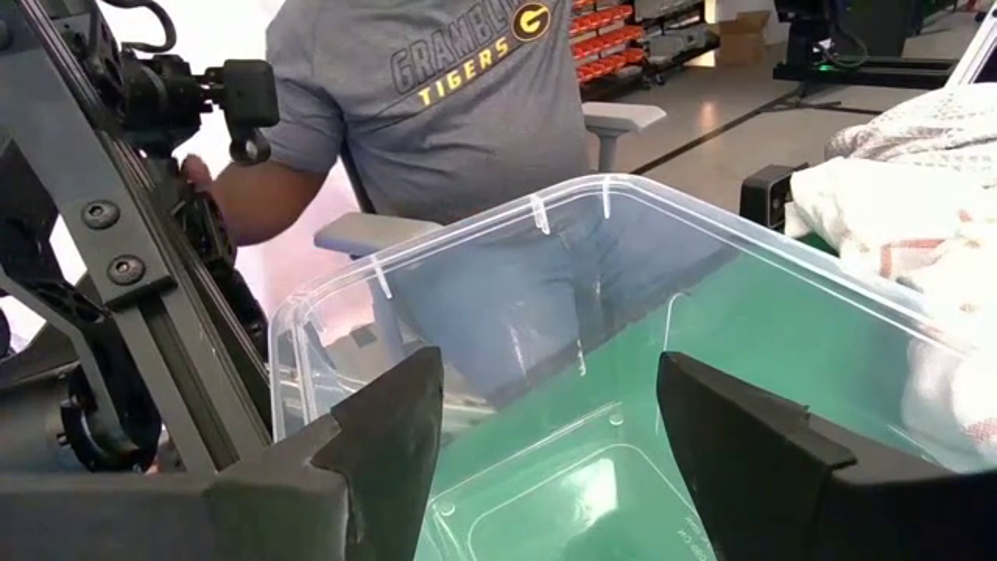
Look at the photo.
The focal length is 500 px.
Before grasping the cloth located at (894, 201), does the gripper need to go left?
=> no
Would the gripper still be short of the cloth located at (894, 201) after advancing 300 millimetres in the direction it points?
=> no
